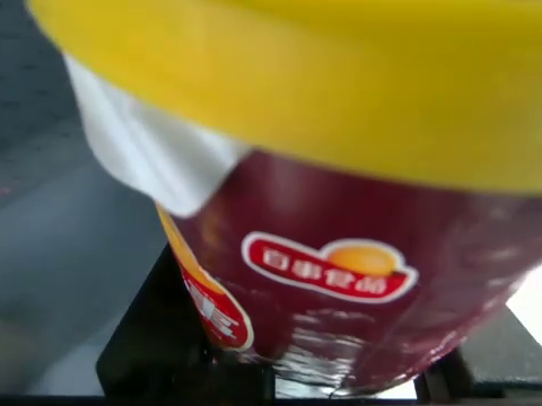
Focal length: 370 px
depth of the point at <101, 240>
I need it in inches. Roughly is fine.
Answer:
13 inches
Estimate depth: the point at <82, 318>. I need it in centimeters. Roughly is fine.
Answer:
29 centimeters
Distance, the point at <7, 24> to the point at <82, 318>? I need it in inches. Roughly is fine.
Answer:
8 inches
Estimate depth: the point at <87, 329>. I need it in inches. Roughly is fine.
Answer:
11 inches
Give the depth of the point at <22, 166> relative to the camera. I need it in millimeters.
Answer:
318 millimeters
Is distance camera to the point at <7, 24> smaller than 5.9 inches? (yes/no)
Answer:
No
